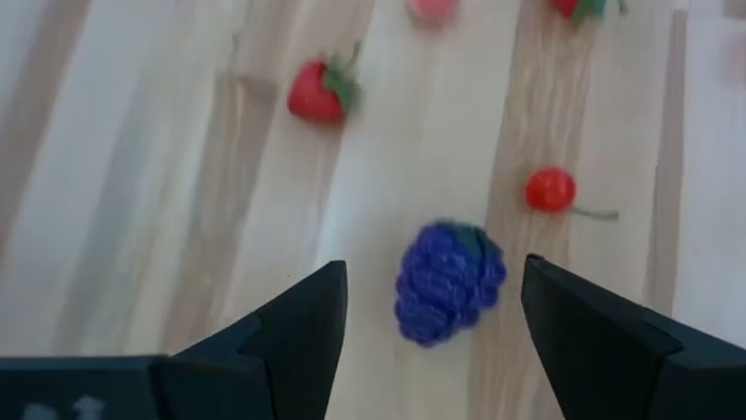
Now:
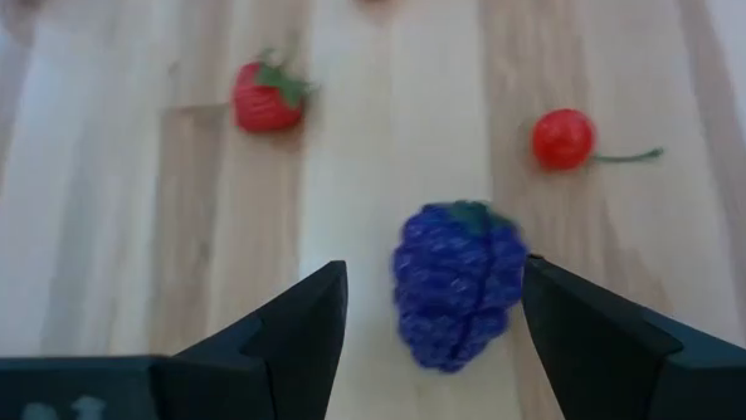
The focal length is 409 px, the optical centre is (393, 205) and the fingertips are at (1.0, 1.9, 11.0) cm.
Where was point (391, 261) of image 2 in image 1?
[402, 255]
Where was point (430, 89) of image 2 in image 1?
[457, 117]
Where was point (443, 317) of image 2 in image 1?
[432, 306]
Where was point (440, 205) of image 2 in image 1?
[451, 227]
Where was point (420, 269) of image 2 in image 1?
[426, 270]
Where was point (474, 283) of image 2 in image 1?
[464, 290]
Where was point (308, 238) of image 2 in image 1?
[333, 217]
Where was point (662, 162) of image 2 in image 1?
[617, 224]
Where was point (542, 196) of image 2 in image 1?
[524, 228]
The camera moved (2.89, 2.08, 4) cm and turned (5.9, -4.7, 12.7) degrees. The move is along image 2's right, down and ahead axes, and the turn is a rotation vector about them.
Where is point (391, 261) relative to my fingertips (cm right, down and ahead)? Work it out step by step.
Match in image 1: (402, 255)
Lens distortion: small
Without the rotation = (402, 255) rotated by (-5.9, 4.7, -12.7) degrees = (452, 292)
Disparity in x = 452 - 391 = 61 px
Pixels from centre = 452 - 393 = 59 px
Depth = (focal length · move right - pixels from centre · move ahead) / disparity = (409 · 2.89 - 59 · 4) / 61 = (1182.01 - 236) / 61 = 946.01 / 61 = 15.5 cm
Right of the camera = (x - centre x) · depth / focal length = (391 - 393) · 15.5 / 409 = -0.1 cm
Down from the camera = (y - centre y) · depth / focal length = (261 - 205) · 15.5 / 409 = 2.1 cm
Offset = (right, down, depth) - fingertips = (-0.1, 2.1, 15.5) - (1.0, 1.9, 11.0) = (-1.1, 0.2, 4.5) cm
If I closed now, would that point be between the fingertips? no
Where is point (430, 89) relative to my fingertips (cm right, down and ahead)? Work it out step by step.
Match in image 1: (457, 117)
Lens distortion: small
Without the rotation = (457, 117) rotated by (-5.9, 4.7, -12.7) degrees = (474, 144)
Disparity in y = 144 - 89 = 55 px
Pixels from centre = 144 - 205 = -61 px
Depth = (focal length · move down - pixels from centre · move ahead) / disparity = (409 · 2.08 - (-61) · 4) / 55 = (850.72 - (-244)) / 55 = 1094.72 / 55 = 19.9 cm
Right of the camera = (x - centre x) · depth / focal length = (430 - 393) · 19.9 / 409 = 1.8 cm
Down from the camera = (y - centre y) · depth / focal length = (89 - 205) · 19.9 / 409 = -5.6 cm
Offset = (right, down, depth) - fingertips = (1.8, -5.6, 19.9) - (1.0, 1.9, 11.0) = (0.8, -7.5, 8.9) cm
If I closed now, would that point be between the fingertips? no
